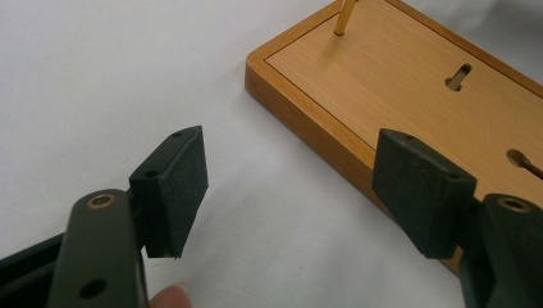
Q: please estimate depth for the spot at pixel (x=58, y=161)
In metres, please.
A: 0.125 metres.
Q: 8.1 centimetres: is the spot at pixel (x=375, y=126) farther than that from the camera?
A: Yes.
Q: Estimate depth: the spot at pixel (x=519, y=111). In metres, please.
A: 0.146 metres.
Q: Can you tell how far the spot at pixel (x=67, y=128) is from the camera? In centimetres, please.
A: 13.3 centimetres.
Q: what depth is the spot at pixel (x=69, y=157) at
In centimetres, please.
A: 12.6 centimetres.
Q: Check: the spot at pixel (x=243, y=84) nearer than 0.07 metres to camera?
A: No.
